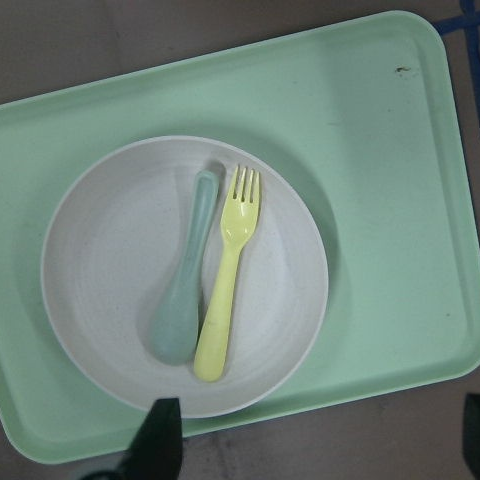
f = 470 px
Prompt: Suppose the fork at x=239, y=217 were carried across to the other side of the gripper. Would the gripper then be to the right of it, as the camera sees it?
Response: no

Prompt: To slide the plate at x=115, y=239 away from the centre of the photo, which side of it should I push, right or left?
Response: right

